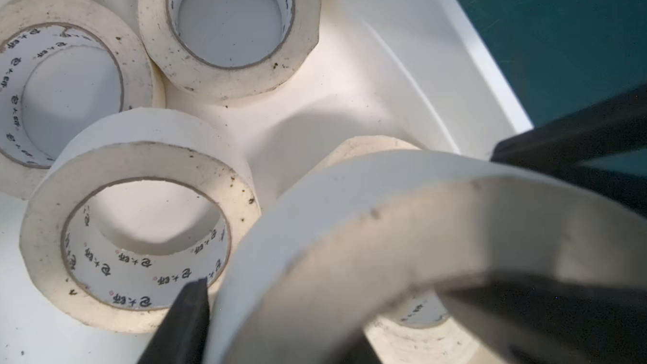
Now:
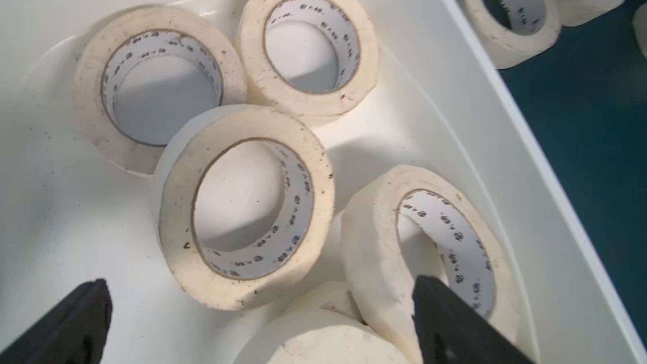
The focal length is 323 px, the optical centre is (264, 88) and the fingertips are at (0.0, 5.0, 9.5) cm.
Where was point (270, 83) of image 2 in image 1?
[181, 66]
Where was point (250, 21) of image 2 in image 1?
out of view
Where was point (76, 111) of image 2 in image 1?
out of view
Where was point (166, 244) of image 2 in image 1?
[48, 294]
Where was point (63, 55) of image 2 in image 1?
out of view
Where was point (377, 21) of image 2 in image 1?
out of view
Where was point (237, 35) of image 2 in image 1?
[136, 11]
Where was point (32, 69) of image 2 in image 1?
out of view
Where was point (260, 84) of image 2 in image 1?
[169, 71]
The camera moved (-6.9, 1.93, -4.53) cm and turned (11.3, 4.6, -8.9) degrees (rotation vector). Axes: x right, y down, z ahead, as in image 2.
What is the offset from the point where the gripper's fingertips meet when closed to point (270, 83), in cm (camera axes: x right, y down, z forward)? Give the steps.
Match in image 1: (181, 66)
Lens distortion: small
Corrected for the turn = (181, 66) rotated by (-11.3, -4.6, 8.9) degrees = (152, 115)
Parallax in x = 152 - 270 = -118 px
Pixels from centre = 152 - 264 = -112 px
Depth = (focal length · move right - pixels from centre · move ahead) / parallax = (323 · (-6.9) - (-112) · (-4.53)) / (-118) = (-2228.7 - 507.36) / (-118) = -2736.06 / (-118) = 23.2 cm
Right of the camera = (x - centre x) · depth / focal length = (270 - 264) · 23.2 / 323 = 0.4 cm
Down from the camera = (y - centre y) · depth / focal length = (83 - 88) · 23.2 / 323 = -0.4 cm
Offset = (right, down, depth) - fingertips = (0.4, -0.4, 23.2) - (0.0, 5.0, 9.5) = (0.4, -5.4, 13.7) cm
Between the fingers? no
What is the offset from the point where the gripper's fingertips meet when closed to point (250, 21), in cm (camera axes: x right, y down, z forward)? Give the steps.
Match in image 1: out of view, so can't triangulate
Depth by eye ≈ 23.9 cm
Right of the camera ≈ -1.0 cm
Down from the camera ≈ -4.6 cm
Offset = (right, down, depth) - fingertips = (-1.0, -4.6, 23.9) - (0.0, 5.0, 9.5) = (-1.0, -9.6, 14.4) cm
Between the fingers? no
